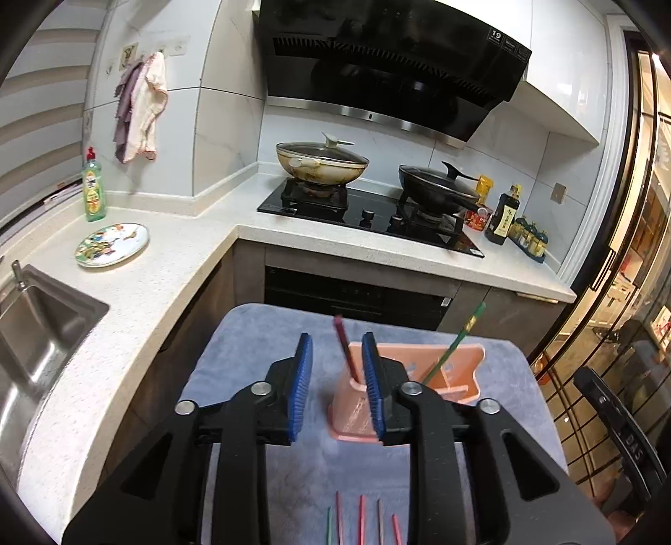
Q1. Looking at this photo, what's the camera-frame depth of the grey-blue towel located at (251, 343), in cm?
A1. The depth is 42.0 cm.

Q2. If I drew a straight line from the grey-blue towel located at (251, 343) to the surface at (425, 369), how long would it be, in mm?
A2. ~286 mm

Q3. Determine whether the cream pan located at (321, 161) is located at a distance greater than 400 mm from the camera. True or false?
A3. True

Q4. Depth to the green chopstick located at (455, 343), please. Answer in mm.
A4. The depth is 284 mm.

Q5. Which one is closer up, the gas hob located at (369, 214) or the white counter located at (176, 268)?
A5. That would be the white counter.

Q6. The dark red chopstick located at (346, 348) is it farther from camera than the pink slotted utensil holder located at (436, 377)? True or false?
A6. False

